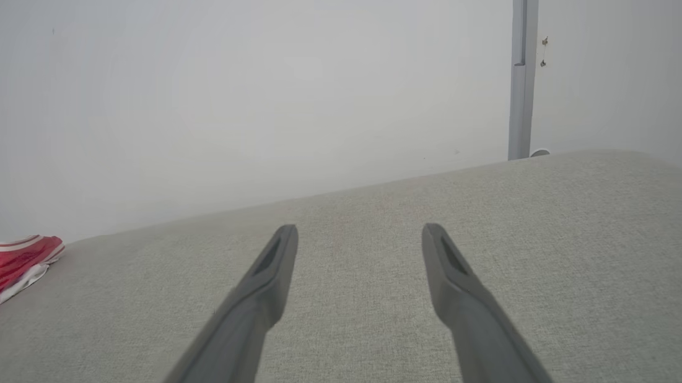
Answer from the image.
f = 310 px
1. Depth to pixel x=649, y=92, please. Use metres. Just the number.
0.588
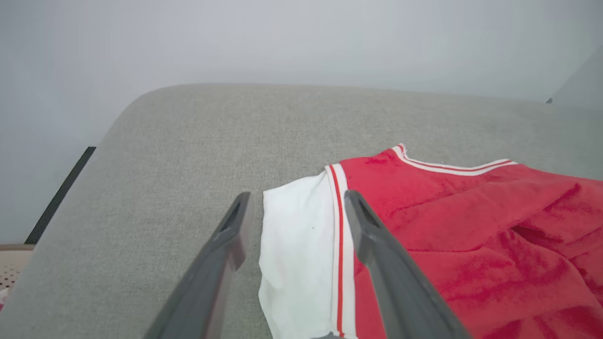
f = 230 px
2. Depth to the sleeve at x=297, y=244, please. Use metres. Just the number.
0.217
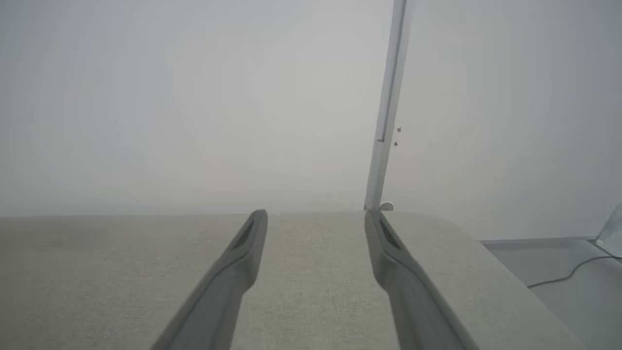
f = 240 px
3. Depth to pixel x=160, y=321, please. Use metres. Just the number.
0.242
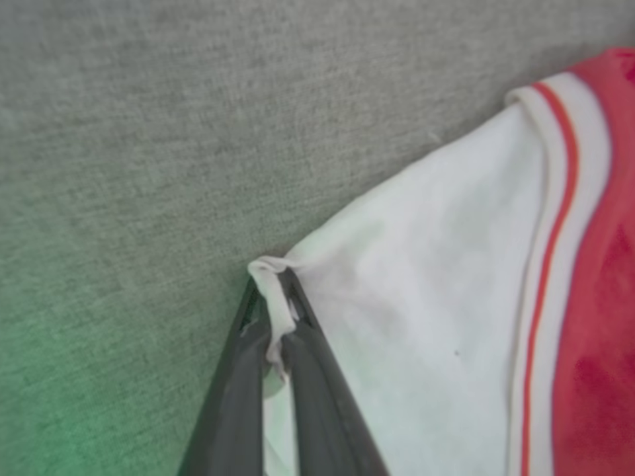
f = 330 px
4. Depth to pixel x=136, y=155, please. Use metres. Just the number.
0.072
